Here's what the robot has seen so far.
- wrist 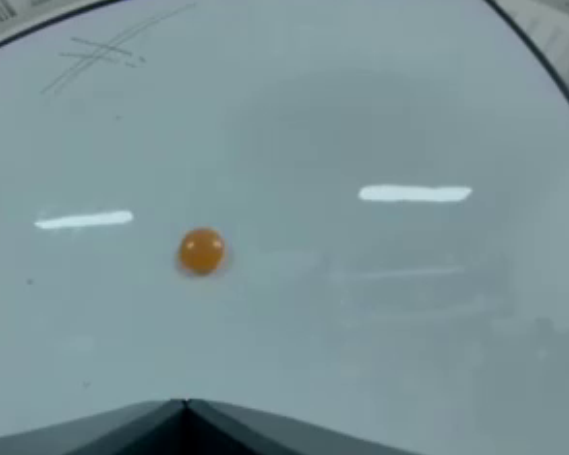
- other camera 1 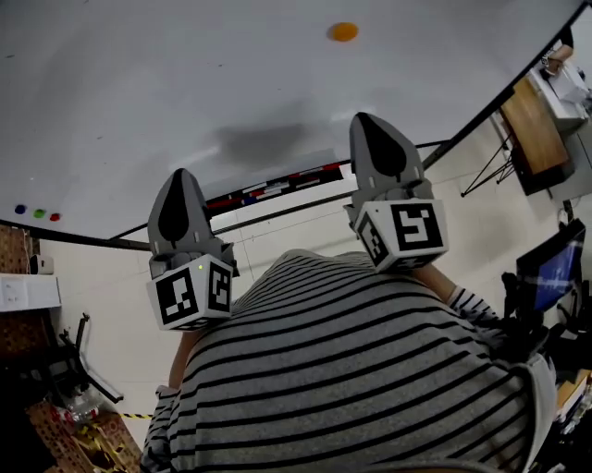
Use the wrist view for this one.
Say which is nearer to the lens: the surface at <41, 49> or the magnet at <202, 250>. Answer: magnet at <202, 250>
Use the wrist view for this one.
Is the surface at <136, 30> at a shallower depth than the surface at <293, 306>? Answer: no
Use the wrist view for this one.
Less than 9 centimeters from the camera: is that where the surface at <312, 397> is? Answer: no
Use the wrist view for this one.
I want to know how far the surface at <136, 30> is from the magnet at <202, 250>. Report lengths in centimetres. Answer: 34.9
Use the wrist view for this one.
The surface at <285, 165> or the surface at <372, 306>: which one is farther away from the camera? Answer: surface at <285, 165>
